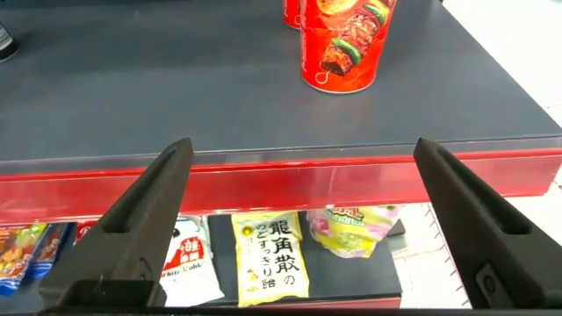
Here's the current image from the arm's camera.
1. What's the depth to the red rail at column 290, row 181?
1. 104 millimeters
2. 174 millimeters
2
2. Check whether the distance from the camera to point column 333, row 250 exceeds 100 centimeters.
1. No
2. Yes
1
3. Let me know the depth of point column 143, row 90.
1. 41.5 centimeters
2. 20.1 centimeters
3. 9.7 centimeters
2
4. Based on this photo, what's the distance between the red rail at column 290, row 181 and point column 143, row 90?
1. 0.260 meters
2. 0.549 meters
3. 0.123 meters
3
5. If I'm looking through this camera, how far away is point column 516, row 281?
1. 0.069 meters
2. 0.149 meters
1
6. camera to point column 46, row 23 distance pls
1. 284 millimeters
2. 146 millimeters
1
